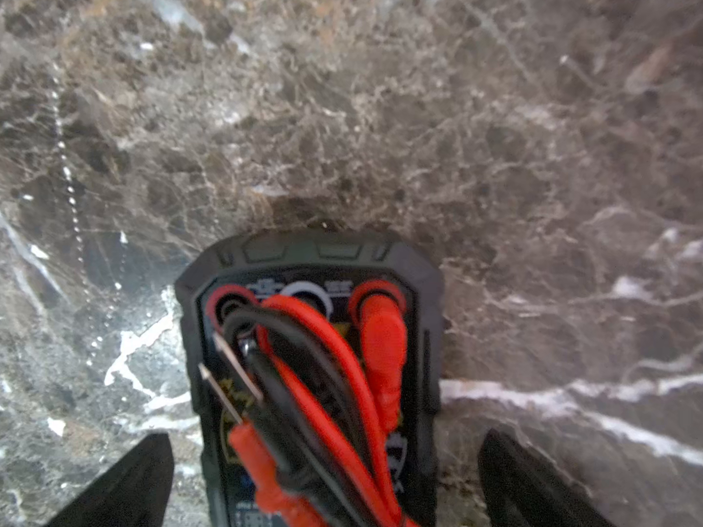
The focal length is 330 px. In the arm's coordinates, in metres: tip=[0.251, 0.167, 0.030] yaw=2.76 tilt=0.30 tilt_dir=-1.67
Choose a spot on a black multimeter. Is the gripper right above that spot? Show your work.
Black multimeter: pixel (313, 266)
Going straight down, the gripper lands at: (325, 453)
Offset right in the image ≈ -0.002 m
Offset up in the image ≈ 0.053 m
Image right, in the arm's axes = (cos(yaw), sin(yaw)) = (cos(2.76), sin(2.76)) = (-0.928, 0.372)
Image up, in the arm's axes = (-sin(yaw), cos(yaw)) = (-0.372, -0.928)
Move = offset right × image right + offset up × image up = -0.002 × (-0.928, 0.372) + 0.053 × (-0.372, -0.928) = (-0.018, -0.050) m
Target = tip + move = (0.251, 0.167) + (-0.018, -0.050) = (0.233, 0.117) m
Distance to move = √((-0.018)² + (-0.050)²) = 0.053 m
Lined up (within 0.02 m)? 0.053 ≥ 0.02, so no
